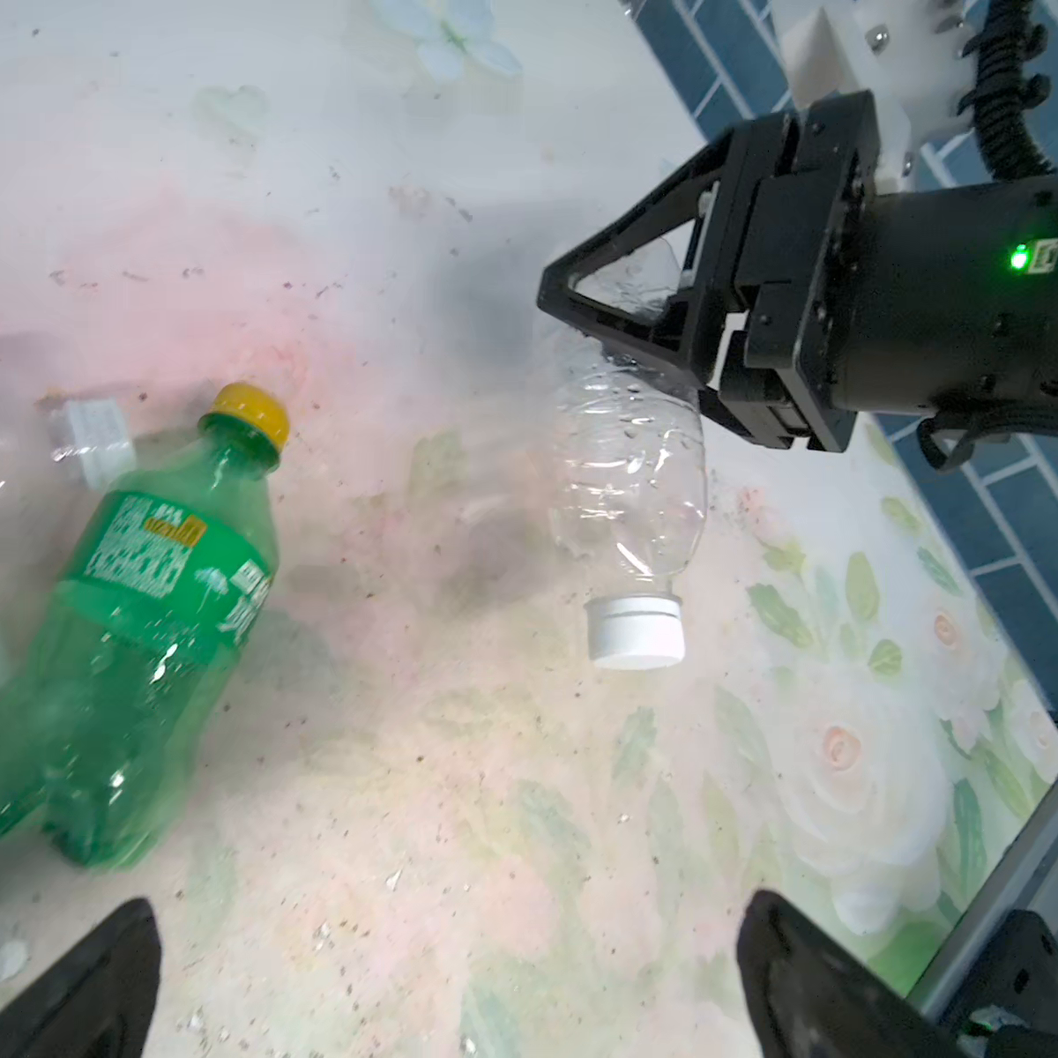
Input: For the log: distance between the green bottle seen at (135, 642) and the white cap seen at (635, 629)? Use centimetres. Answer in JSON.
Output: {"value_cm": 15.7}
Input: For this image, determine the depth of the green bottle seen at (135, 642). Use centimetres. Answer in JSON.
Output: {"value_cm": 17.6}
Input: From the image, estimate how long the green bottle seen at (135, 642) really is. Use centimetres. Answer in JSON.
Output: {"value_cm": 15.3}
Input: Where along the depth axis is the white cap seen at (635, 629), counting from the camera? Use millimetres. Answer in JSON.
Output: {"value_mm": 198}
